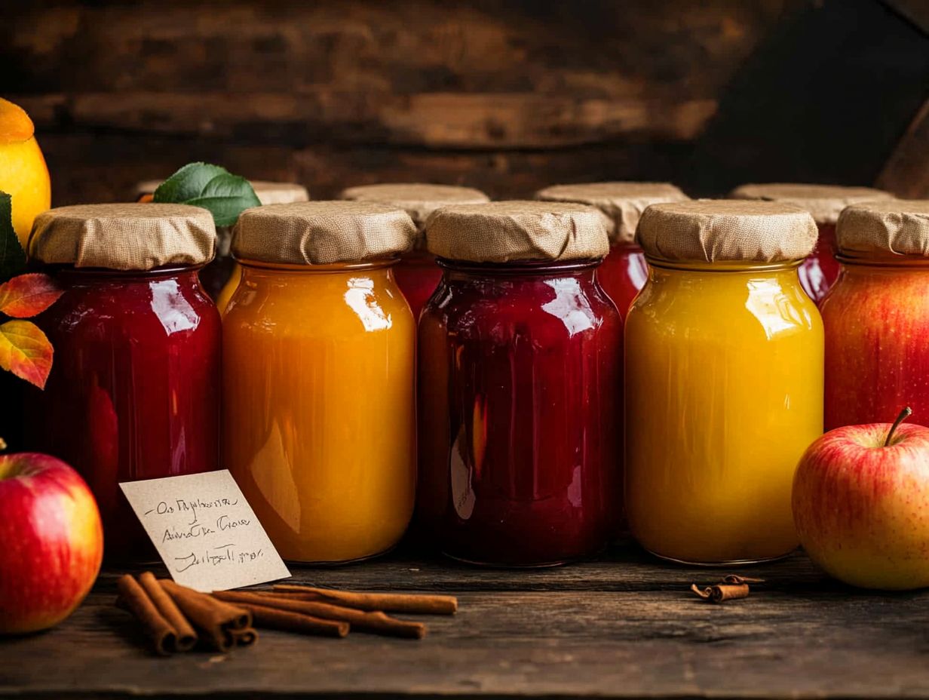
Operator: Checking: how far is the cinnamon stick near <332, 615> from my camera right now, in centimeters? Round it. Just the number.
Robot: 66
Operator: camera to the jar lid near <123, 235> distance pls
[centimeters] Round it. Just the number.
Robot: 69
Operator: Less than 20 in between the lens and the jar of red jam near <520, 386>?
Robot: Nope
